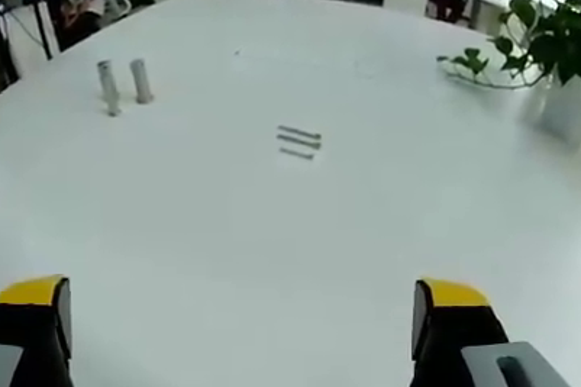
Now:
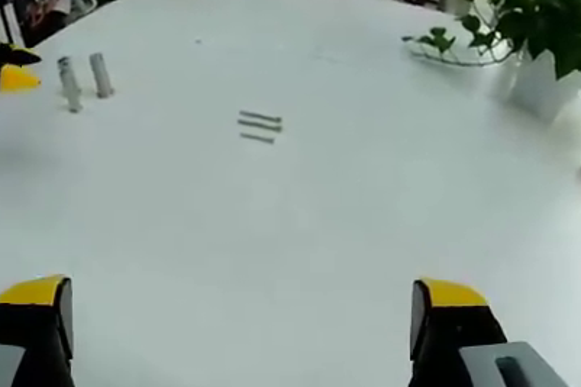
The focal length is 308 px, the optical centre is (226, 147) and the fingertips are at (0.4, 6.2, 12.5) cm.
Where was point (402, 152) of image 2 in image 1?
[434, 174]
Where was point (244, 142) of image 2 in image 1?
[282, 157]
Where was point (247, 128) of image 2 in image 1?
[285, 143]
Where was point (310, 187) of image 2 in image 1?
[345, 205]
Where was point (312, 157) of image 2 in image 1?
[348, 175]
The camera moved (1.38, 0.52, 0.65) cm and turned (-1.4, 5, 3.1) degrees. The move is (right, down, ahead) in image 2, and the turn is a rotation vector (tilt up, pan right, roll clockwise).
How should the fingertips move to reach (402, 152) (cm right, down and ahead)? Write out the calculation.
Same point in image 1: (434, 174)
Lens distortion: too large to triangulate
Depth ≈ 30.3 cm
Right of the camera ≈ 19.5 cm
Down from the camera ≈ 0.6 cm
From the fingertips = (right, down, depth) − fingertips = (19.5, 0.6, 30.3) − (0.4, 6.2, 12.5) = (19.1, -5.6, 17.8) cm
Would the fingertips close on that exact spot? no
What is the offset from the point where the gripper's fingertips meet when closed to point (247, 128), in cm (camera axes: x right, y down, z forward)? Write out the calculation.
Same point in image 1: (285, 143)
Lens distortion: too large to triangulate
Depth ≈ 35.1 cm
Right of the camera = (x − centre x) × depth ÷ focal length = (247 − 226) × 35.1 ÷ 308 = 2.4 cm
Down from the camera = (y − centre y) × depth ÷ focal length = (128 − 147) × 35.1 ÷ 308 = -2.2 cm
From the fingertips = (right, down, depth) − fingertips = (2.4, -2.2, 35.1) − (0.4, 6.2, 12.5) = (2.0, -8.4, 22.6) cm
Would the fingertips close on that exact spot? no
